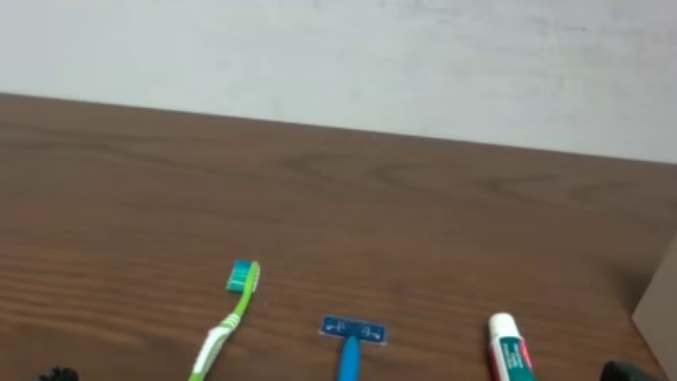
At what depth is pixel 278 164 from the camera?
52.7 centimetres

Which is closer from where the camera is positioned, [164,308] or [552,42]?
[164,308]

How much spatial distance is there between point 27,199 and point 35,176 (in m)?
0.04

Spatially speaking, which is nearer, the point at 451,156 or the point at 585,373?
the point at 585,373

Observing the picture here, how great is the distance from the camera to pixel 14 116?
55.5 centimetres

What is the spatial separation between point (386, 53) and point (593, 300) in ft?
1.06

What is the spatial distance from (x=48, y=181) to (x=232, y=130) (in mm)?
195

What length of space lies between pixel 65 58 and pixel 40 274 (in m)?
0.33

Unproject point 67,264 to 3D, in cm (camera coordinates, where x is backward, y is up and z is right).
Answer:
(-36.5, -5.1, -18.7)

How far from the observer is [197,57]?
0.59 meters

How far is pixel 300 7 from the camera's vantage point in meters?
0.56

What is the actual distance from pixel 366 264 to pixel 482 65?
0.29 metres

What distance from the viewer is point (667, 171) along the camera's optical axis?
62.0 centimetres

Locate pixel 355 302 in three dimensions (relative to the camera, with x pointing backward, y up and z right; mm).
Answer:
(-366, -76, 11)

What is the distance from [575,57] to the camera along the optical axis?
57.8 centimetres

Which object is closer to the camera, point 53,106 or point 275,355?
point 275,355

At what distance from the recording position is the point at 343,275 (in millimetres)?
388

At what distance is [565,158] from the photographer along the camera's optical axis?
0.62m

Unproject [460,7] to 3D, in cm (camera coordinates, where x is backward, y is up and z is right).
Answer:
(-55.6, 18.7, 12.5)

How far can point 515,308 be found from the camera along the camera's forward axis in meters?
0.38

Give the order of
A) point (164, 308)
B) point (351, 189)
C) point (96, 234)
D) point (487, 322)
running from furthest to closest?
point (351, 189), point (96, 234), point (487, 322), point (164, 308)

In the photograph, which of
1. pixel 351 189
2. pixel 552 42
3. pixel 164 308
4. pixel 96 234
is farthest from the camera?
pixel 552 42

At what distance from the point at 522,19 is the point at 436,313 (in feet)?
1.14
